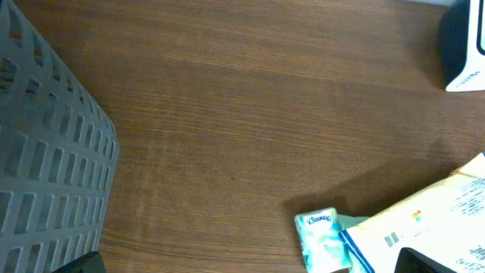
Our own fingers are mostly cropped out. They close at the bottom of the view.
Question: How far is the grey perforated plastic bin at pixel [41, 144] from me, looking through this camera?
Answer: 209 mm.

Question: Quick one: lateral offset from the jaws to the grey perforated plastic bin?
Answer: 151 mm to the left.

